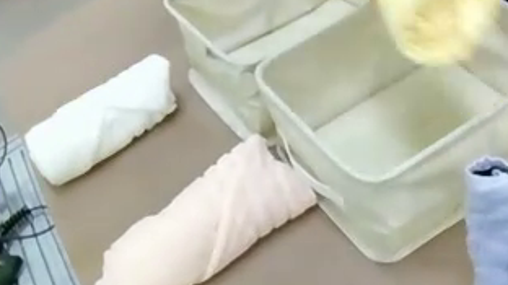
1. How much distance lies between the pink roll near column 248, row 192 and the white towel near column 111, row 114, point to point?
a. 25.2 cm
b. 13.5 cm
a
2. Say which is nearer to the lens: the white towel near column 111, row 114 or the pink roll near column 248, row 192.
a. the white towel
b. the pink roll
b
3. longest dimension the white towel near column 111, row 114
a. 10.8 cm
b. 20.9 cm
b
